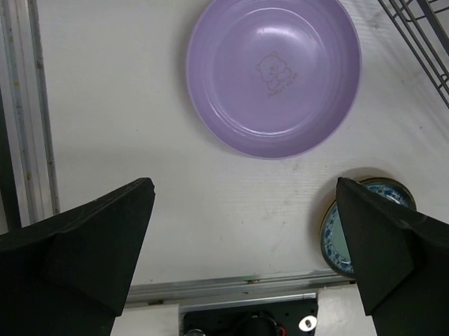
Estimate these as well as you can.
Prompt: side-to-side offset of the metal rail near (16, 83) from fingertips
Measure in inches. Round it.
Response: 10 left

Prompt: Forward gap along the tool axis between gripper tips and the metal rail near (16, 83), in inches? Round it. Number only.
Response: 7

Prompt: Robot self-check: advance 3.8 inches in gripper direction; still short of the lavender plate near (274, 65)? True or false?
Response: true

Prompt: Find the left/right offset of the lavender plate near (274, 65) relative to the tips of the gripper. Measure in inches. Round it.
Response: 1 right

